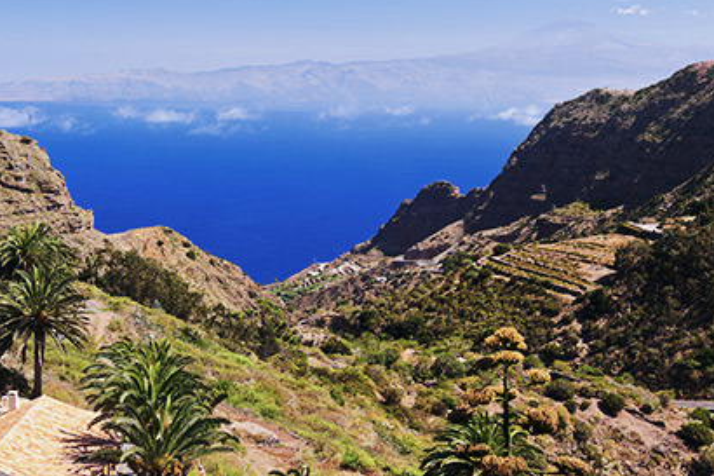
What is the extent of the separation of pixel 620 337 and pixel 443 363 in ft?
80.3

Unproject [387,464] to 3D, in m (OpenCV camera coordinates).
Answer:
(1.90, 14.27, 38.42)

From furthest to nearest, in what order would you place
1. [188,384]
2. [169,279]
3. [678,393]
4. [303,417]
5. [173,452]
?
[169,279] > [678,393] > [303,417] > [188,384] > [173,452]

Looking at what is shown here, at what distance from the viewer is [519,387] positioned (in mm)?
56730

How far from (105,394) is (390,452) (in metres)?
21.9

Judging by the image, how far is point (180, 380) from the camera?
91.6 ft

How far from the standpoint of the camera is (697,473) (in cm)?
4816

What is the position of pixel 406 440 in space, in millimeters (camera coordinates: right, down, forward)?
(3759, 15405, 46495)

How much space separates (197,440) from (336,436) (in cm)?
1867

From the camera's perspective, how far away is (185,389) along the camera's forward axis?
2787 cm

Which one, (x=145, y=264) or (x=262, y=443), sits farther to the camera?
(x=145, y=264)

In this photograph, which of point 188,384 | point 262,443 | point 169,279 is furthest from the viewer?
point 169,279

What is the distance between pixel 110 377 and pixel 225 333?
43.6 m

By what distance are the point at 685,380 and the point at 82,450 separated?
204 feet

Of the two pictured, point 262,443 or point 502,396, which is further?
point 262,443

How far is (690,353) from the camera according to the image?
68.8 meters

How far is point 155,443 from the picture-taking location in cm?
2388

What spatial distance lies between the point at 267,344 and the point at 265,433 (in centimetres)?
3002

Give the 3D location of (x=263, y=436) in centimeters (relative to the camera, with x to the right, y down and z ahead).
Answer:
(-587, 1248, 3823)

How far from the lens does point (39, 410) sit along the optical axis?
2963 cm

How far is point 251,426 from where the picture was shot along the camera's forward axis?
39.6 m

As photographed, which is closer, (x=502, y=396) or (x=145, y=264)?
(x=502, y=396)

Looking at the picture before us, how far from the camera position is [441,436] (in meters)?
29.1
